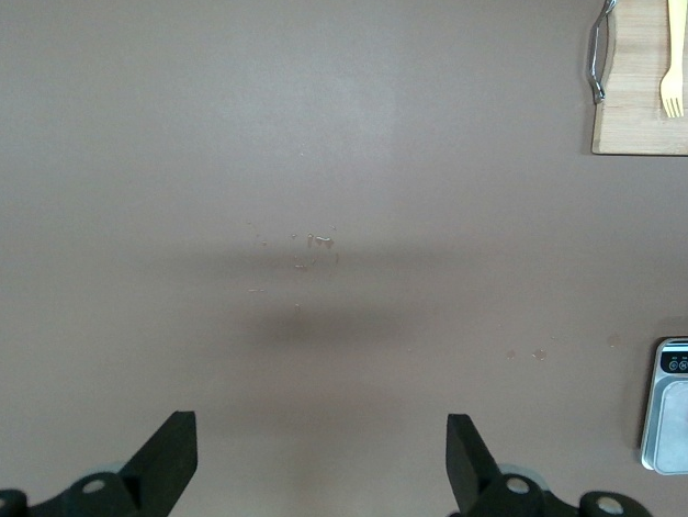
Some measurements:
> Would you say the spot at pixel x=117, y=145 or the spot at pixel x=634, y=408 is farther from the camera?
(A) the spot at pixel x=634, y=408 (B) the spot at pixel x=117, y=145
A
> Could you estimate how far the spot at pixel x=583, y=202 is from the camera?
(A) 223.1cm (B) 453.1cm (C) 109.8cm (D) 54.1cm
D
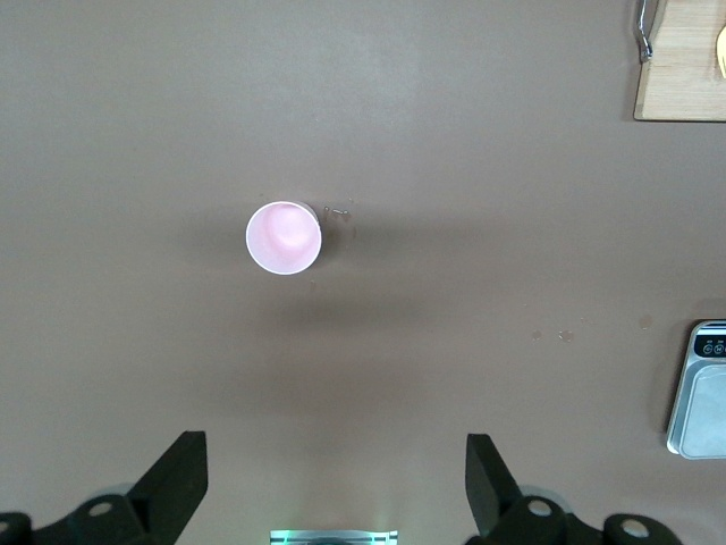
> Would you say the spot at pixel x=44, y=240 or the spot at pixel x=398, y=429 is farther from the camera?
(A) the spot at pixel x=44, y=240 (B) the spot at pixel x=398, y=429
B
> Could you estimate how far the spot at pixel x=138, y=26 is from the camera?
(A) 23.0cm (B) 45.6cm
B
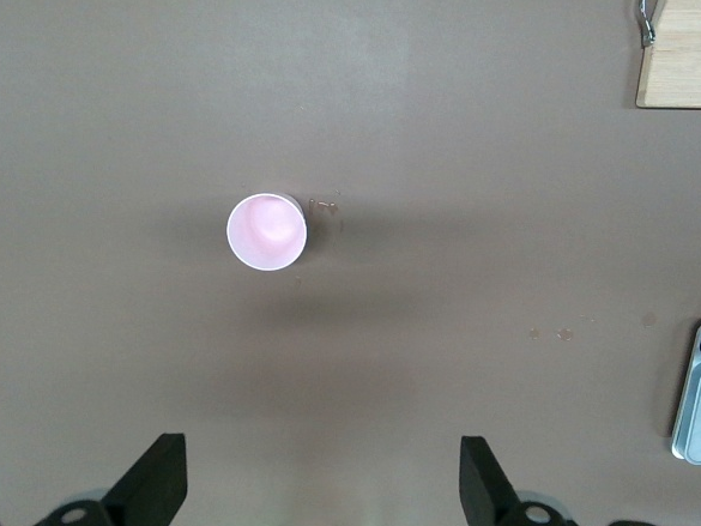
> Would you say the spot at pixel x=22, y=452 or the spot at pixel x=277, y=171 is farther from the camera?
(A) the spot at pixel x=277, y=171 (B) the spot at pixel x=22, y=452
B
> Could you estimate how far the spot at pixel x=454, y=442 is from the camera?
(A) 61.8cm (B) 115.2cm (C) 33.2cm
A
